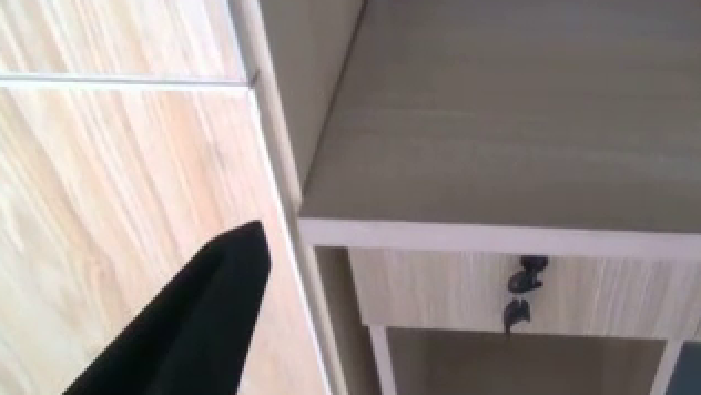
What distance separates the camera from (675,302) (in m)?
0.527

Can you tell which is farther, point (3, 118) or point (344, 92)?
point (344, 92)

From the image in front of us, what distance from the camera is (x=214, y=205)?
0.516m

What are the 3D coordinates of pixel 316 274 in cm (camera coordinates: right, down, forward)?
(-2.5, 5.9, 55.6)

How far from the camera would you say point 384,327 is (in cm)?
61.7

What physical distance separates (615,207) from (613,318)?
4.36 inches

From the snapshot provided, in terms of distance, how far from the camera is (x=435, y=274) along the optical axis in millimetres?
539

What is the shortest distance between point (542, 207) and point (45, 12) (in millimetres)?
317

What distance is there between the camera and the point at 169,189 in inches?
20.09

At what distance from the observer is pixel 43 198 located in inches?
21.05

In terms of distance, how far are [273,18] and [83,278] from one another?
26.5 centimetres

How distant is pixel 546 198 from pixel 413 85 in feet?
0.537

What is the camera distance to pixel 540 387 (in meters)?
0.966

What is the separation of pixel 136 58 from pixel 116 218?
137mm

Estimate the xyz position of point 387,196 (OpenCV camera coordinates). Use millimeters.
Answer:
(27, 0, 519)

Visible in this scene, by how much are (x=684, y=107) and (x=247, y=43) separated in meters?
0.343

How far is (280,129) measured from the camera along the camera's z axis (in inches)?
19.07

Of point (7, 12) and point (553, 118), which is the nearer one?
point (7, 12)

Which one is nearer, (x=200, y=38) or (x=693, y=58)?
(x=200, y=38)

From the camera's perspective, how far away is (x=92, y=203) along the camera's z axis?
0.531 meters

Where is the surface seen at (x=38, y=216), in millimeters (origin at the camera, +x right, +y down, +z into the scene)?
(-213, 16, 548)
